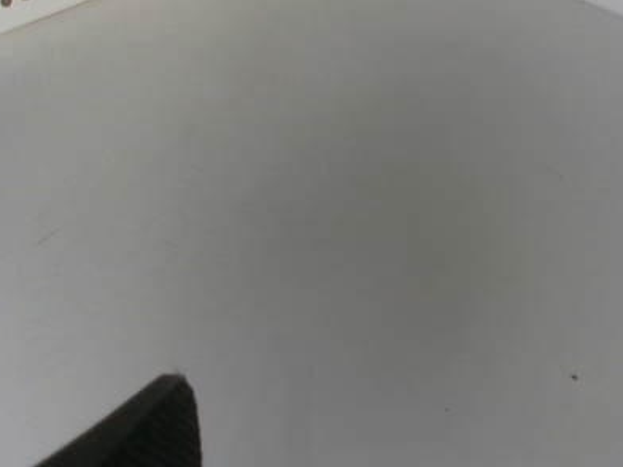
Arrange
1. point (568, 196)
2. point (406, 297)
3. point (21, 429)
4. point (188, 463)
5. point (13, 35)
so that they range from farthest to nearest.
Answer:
point (13, 35), point (568, 196), point (406, 297), point (21, 429), point (188, 463)

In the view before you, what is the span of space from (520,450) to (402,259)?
0.414ft

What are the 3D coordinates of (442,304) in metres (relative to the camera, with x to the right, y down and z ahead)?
(0.071, 0.038, 0.385)

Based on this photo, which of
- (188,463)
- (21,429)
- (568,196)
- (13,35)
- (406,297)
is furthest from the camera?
(13,35)

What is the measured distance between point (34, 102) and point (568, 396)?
40.1 centimetres

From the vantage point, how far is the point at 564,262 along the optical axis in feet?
1.321

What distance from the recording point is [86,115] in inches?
19.99

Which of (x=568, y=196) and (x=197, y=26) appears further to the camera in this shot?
(x=197, y=26)

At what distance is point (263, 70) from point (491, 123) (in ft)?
0.577

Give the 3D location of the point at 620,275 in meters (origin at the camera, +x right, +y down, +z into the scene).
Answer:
(0.175, 0.024, 0.395)

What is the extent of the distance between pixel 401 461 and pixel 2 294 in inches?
8.97

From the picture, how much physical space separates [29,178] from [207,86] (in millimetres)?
140

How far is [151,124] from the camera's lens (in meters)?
0.500

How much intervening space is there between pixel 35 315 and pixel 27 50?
0.265 meters

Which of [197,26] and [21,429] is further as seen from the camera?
[197,26]

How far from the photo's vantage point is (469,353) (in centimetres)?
36.4

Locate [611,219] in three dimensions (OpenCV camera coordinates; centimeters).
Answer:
(18.2, -0.8, 42.4)

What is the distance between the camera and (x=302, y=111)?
50.7 centimetres

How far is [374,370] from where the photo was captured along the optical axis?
1.172 ft

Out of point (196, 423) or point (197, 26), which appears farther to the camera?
point (197, 26)

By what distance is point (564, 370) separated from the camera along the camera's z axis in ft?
1.161

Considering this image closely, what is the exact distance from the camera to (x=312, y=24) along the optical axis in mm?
590

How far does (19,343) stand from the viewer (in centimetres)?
37.3
